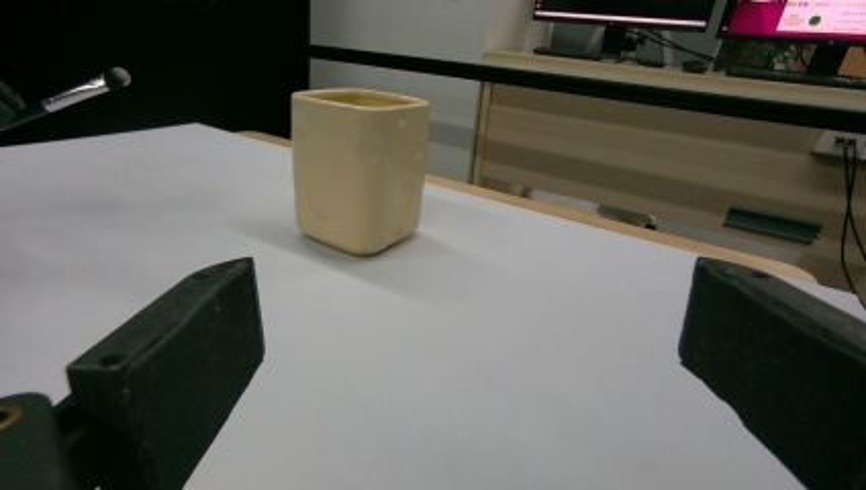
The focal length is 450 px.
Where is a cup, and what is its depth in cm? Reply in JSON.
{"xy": [360, 170], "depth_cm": 29.7}
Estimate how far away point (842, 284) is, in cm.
118.7
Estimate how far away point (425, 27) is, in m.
1.491
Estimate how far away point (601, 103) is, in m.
1.334
